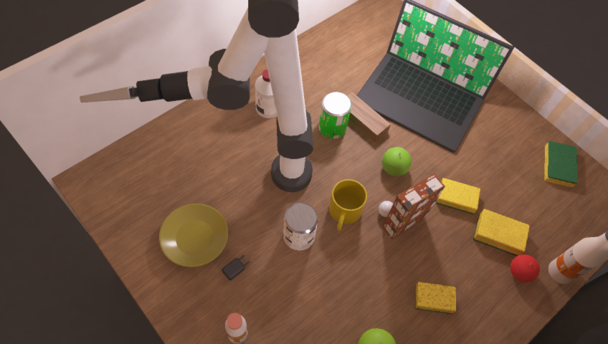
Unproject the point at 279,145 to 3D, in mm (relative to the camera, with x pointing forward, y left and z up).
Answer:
(1126, 53, 56)

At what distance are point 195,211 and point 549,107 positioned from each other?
974 millimetres

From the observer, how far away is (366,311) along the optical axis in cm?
117.0

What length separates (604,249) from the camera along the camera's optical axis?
107.3 centimetres

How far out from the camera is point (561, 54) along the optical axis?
2549mm

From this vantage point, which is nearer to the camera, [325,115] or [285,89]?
[285,89]

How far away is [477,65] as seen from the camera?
1.399m

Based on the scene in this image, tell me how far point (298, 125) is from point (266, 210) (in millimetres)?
279

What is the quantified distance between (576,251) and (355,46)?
0.806 meters

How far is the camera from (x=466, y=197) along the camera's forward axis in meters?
1.291

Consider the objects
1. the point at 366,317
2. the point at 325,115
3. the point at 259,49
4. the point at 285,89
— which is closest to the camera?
the point at 259,49

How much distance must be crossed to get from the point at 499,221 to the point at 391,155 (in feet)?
0.977

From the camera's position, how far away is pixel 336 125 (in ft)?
4.350

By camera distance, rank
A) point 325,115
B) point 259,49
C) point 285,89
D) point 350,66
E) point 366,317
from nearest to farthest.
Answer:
1. point 259,49
2. point 285,89
3. point 366,317
4. point 325,115
5. point 350,66

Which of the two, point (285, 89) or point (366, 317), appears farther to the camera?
point (366, 317)

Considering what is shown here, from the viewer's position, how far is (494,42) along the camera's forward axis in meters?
1.331

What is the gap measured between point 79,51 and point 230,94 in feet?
1.153

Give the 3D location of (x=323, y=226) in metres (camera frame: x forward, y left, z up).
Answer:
(1.263, -0.047, -0.131)

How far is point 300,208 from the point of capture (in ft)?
3.812

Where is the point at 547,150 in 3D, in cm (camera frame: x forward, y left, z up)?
(138.6, -63.9, 5.6)

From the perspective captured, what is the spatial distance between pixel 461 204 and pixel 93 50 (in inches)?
35.44

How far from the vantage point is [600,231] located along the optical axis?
1299 millimetres
